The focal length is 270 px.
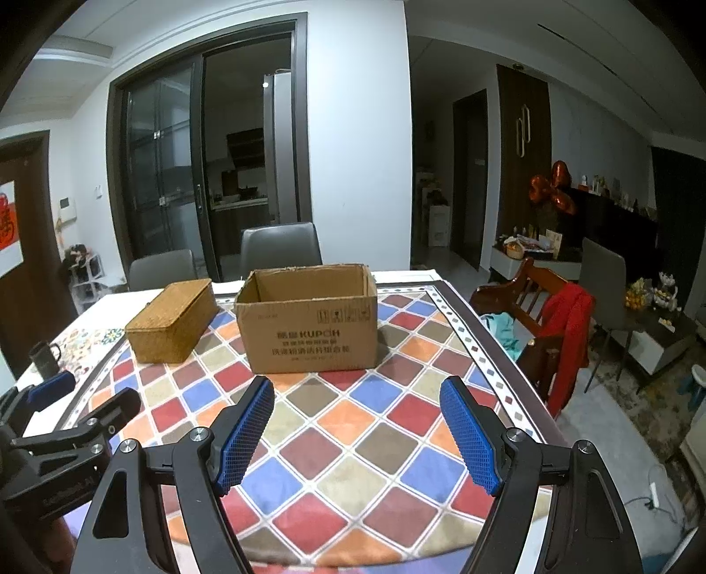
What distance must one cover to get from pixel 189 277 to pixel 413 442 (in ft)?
3.349

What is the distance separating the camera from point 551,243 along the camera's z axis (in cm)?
216.6

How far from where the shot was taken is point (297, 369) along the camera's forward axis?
0.471 meters

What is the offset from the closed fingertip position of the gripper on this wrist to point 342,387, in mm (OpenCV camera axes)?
(-26, 105, 319)

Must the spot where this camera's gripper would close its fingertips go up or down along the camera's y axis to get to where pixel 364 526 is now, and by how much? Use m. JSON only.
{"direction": "down", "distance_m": 0.216}

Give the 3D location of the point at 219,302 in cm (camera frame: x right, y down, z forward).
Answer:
(-41.8, -0.4, 74.9)

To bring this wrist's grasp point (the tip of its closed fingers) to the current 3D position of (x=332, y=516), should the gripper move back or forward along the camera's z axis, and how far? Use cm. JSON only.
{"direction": "forward", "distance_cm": 11.6}

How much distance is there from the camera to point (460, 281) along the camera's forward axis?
103.83 inches

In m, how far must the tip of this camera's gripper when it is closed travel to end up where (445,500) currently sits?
0.260

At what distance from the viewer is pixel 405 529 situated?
0.740 ft

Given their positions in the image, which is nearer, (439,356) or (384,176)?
(439,356)

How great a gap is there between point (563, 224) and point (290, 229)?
267.7 centimetres

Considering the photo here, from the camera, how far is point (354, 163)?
1.396 meters

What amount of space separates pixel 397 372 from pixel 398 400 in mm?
66

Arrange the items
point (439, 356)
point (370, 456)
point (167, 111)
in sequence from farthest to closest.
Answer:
point (167, 111) → point (439, 356) → point (370, 456)

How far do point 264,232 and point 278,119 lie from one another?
84.7cm

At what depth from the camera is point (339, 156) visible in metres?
1.373

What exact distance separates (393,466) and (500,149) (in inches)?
107.54

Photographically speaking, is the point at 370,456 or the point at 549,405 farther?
the point at 549,405

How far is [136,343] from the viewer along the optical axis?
45.6 cm

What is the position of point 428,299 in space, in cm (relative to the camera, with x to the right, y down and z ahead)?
(19.5, -1.3, 73.1)

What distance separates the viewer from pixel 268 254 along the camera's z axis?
4.021 ft

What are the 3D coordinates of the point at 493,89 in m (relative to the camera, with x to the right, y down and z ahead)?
(1.336, -2.091, 1.783)

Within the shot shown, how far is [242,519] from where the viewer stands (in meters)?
0.228

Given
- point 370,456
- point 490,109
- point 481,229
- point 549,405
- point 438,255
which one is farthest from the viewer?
point 438,255

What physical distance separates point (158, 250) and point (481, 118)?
342.3 cm
